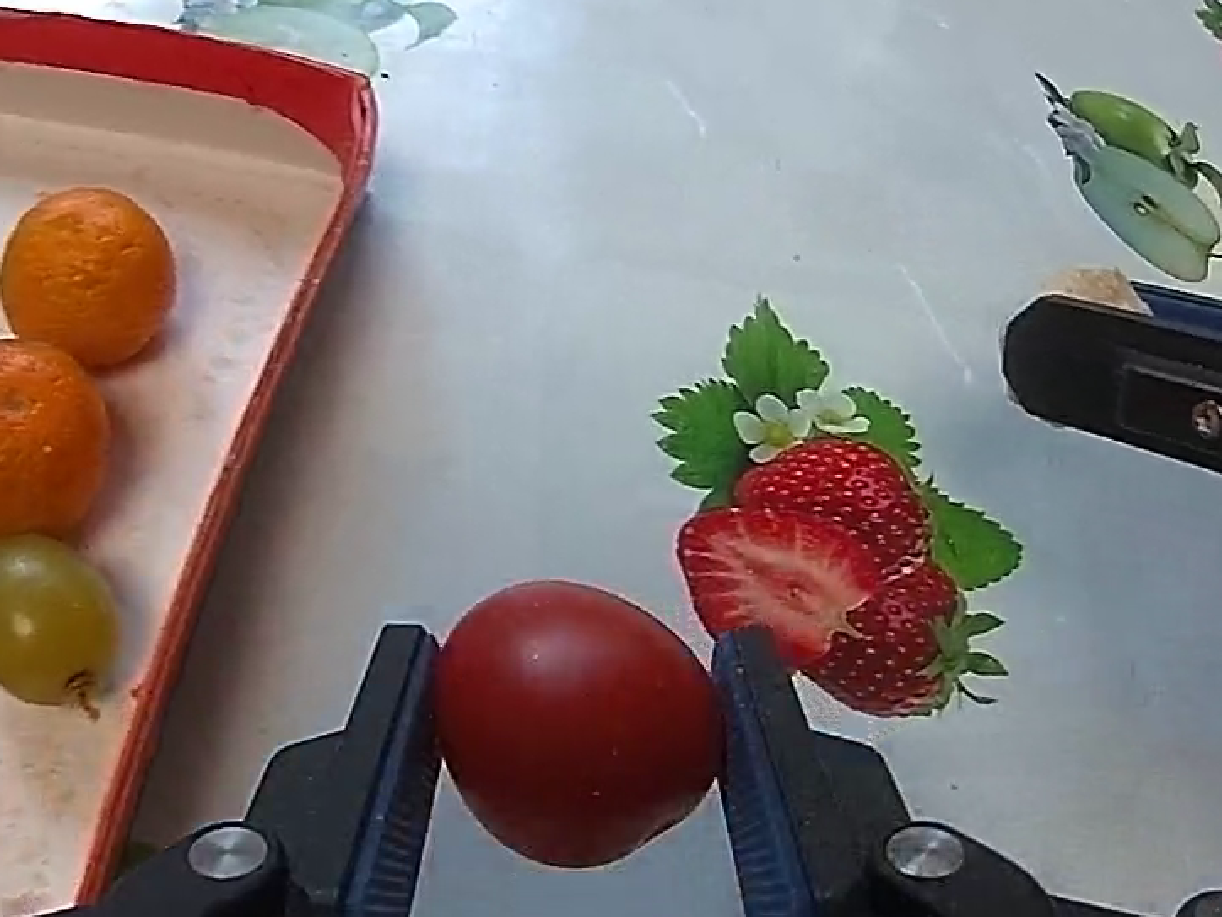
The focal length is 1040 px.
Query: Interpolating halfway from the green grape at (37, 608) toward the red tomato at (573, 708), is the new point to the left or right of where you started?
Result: Right
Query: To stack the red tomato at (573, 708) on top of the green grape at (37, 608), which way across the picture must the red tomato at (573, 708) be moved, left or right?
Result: Left
